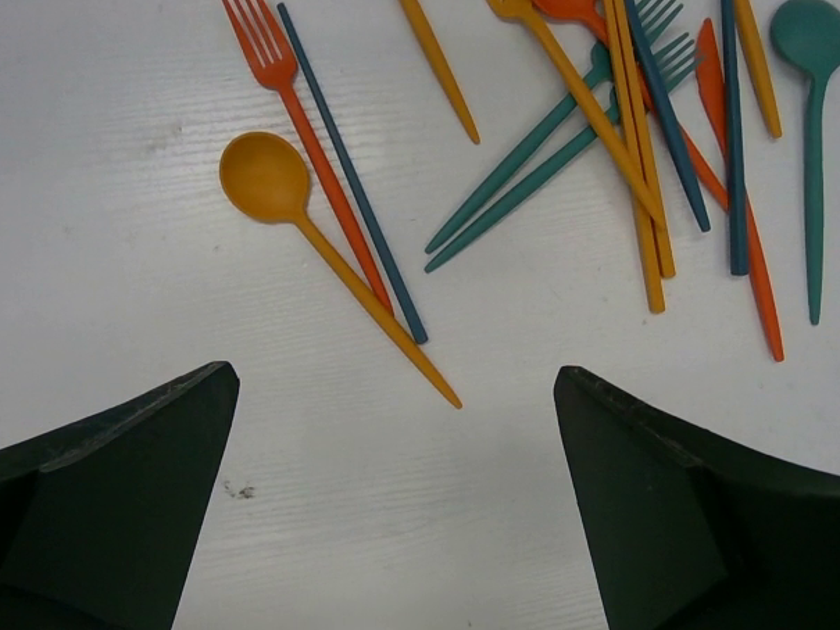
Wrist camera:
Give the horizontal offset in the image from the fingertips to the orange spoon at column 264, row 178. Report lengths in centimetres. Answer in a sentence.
The TCP must translate sideways to align with the orange spoon at column 264, row 178, by 7.0 centimetres to the left.
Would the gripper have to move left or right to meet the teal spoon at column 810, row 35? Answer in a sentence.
Compared with the jaws, the teal spoon at column 810, row 35 is off to the right.
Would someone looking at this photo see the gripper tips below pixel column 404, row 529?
No.
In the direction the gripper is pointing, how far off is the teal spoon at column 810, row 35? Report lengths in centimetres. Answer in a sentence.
In the gripper's forward direction, the gap from the tips to the teal spoon at column 810, row 35 measures 21.2 centimetres.
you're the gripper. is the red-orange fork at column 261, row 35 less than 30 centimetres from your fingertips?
yes
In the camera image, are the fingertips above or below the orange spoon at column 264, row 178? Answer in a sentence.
The fingertips appear below the orange spoon at column 264, row 178 in the camera image.
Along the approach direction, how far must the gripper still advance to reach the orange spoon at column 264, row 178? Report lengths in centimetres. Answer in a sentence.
The forward distance from the fingertips along the gripper's pointing direction to the orange spoon at column 264, row 178 is 14.0 centimetres.
